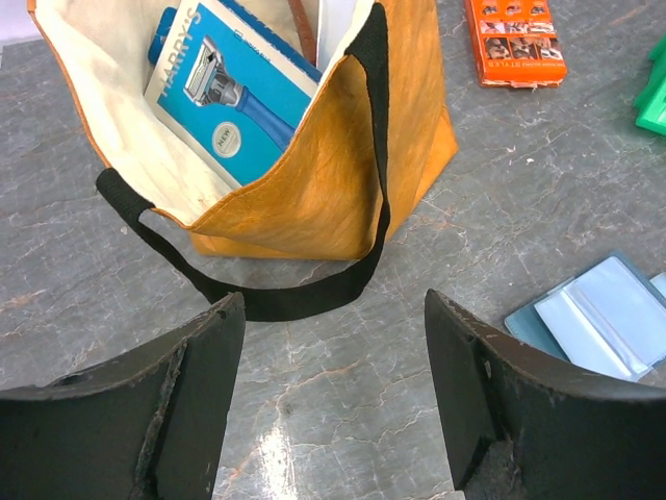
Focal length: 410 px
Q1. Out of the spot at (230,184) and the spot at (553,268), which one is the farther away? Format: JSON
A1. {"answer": "spot at (553,268)"}

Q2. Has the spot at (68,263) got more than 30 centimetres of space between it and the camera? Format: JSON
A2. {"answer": true}

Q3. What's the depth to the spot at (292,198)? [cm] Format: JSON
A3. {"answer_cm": 20.4}

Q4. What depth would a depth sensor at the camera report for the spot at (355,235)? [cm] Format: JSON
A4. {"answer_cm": 31.1}

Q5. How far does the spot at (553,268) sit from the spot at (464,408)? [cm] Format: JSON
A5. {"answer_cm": 35.6}

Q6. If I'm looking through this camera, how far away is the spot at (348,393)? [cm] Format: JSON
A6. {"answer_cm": 36.0}

